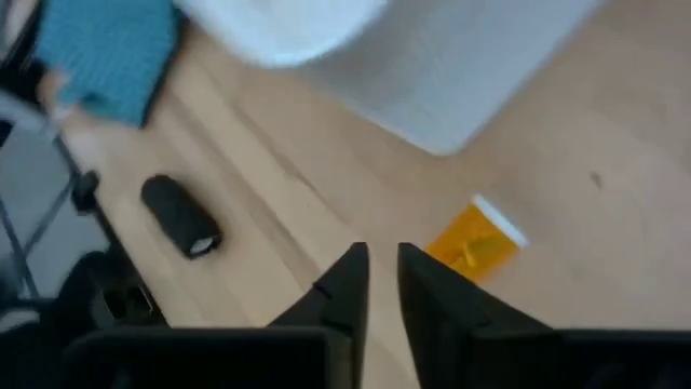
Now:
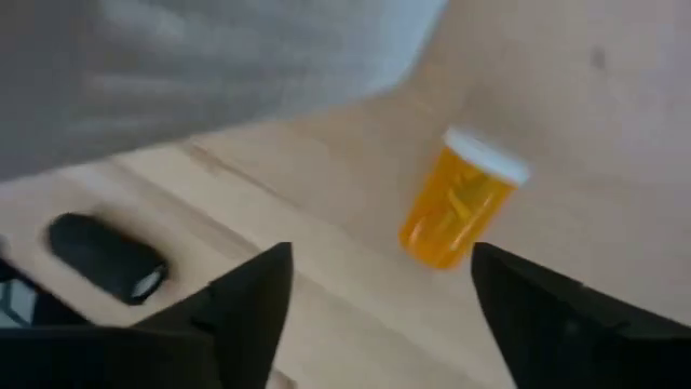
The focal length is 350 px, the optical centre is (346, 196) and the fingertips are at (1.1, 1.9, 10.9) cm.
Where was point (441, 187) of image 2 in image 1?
[459, 233]
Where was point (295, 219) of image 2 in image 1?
[338, 230]
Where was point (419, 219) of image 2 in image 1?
[436, 254]
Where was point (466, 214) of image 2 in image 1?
[474, 264]
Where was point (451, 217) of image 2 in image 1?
[462, 262]
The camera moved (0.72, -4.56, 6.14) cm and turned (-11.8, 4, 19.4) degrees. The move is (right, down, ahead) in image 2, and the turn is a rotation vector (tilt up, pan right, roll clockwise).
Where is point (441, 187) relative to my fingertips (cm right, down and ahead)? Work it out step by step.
Same point in image 1: (459, 233)
Lens distortion: small
Without the rotation = (459, 233) rotated by (11.8, -4, -19.4) degrees = (428, 127)
Disparity in y = 127 − 187 = -60 px
Pixels from centre = 127 − 196 = -69 px
Depth = (focal length × move down − pixels from centre × move ahead) ÷ disparity = (350 × (-4.56) − (-69) × 6.14) ÷ (-60) = (-1596 − (-423.66)) ÷ (-60) = -1172.34 ÷ (-60) = 19.5 cm
Right of the camera = (x − centre x) × depth ÷ focal length = (441 − 346) × 19.5 ÷ 350 = 5.3 cm
Down from the camera = (y − centre y) × depth ÷ focal length = (187 − 196) × 19.5 ÷ 350 = -0.5 cm
From the fingertips = (right, down, depth) − fingertips = (5.3, -0.5, 19.5) − (1.1, 1.9, 10.9) = (4.2, -2.4, 8.6) cm
Between the fingers? no
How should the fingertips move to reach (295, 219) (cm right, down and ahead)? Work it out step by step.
Same point in image 1: (338, 230)
Lens distortion: small
Without the rotation = (338, 230) rotated by (11.8, -4, -19.4) degrees = (314, 164)
Disparity in y = 164 − 219 = -55 px
Pixels from centre = 164 − 196 = -32 px
Depth = (focal length × move down − pixels from centre × move ahead) ÷ disparity = (350 × (-4.56) − (-32) × 6.14) ÷ (-55) = (-1596 − (-196.48)) ÷ (-55) = -1399.52 ÷ (-55) = 25.4 cm
Right of the camera = (x − centre x) × depth ÷ focal length = (295 − 346) × 25.4 ÷ 350 = -3.7 cm
Down from the camera = (y − centre y) × depth ÷ focal length = (219 − 196) × 25.4 ÷ 350 = 1.7 cm
From the fingertips = (right, down, depth) − fingertips = (-3.7, 1.7, 25.4) − (1.1, 1.9, 10.9) = (-4.8, -0.2, 14.5) cm
Between the fingers? no
